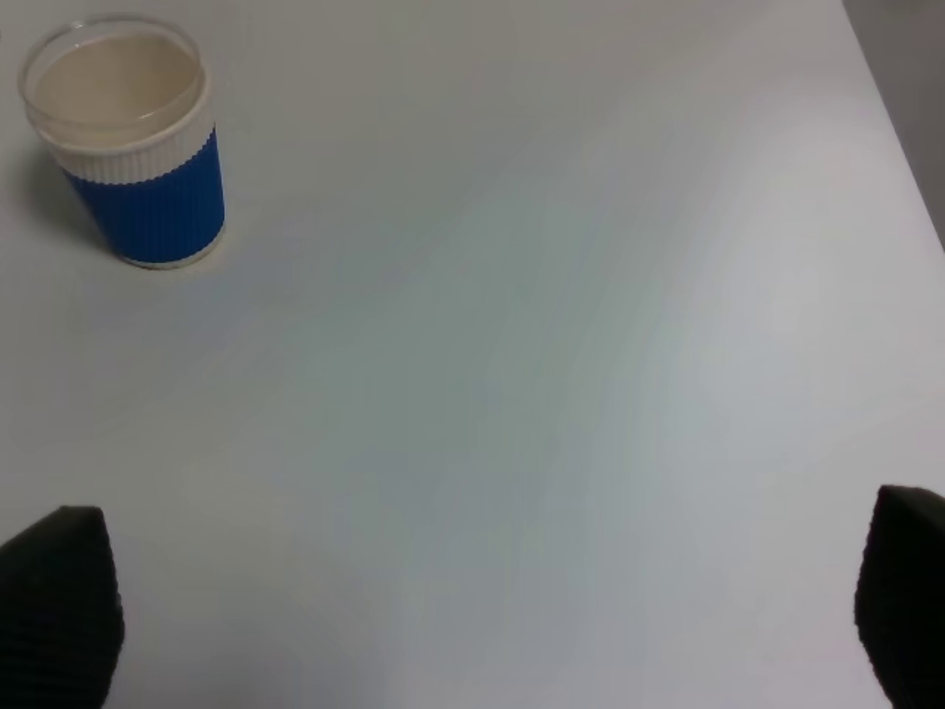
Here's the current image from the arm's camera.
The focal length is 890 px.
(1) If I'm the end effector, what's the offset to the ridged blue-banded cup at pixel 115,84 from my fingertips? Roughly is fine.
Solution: 6 in to the left, 1 in up and 12 in forward to get there.
